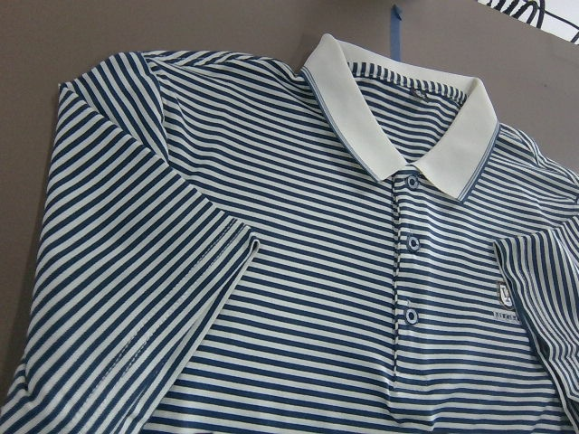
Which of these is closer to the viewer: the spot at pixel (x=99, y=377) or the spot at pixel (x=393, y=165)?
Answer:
The spot at pixel (x=99, y=377).
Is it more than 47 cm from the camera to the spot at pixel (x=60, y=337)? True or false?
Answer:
False.
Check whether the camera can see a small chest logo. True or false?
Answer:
True.
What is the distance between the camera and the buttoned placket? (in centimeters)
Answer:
28.8 cm.
